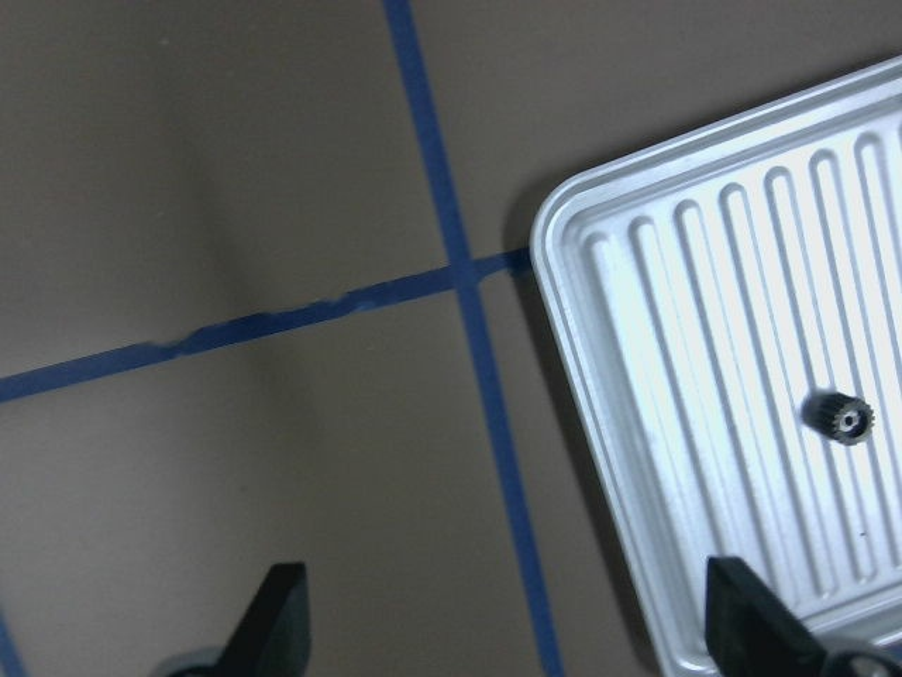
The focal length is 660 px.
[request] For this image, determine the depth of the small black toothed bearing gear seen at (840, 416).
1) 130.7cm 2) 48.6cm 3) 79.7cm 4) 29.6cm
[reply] 4
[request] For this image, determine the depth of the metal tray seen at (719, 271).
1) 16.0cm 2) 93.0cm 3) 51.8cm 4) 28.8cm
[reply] 4
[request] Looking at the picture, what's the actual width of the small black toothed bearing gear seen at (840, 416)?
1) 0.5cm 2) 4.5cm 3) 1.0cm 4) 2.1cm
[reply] 4
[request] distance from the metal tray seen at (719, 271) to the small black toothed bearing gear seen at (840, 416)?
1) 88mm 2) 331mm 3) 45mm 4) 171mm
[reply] 1
